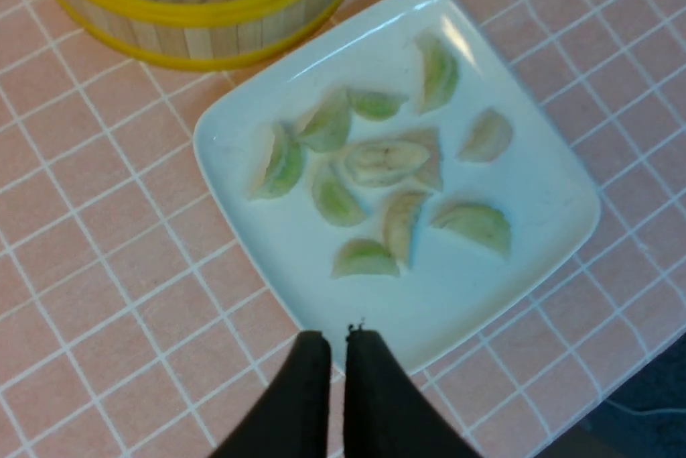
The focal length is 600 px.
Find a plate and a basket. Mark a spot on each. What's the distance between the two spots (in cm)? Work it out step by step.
Plate: pixel (429, 308), depth: about 42.2 cm
Basket: pixel (193, 23), depth: about 39.1 cm
Difference in the image plane: about 24.5 cm
Depth difference = 42.2 - 39.1 = 3.1 cm
Straight-line distance = sqrt(difference in the image plane^2 + depth difference^2) = sqrt(24.5^2 + 3.1^2) = 24.7 cm
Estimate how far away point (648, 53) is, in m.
0.498
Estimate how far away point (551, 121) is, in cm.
46.9
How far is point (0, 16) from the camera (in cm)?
44.7
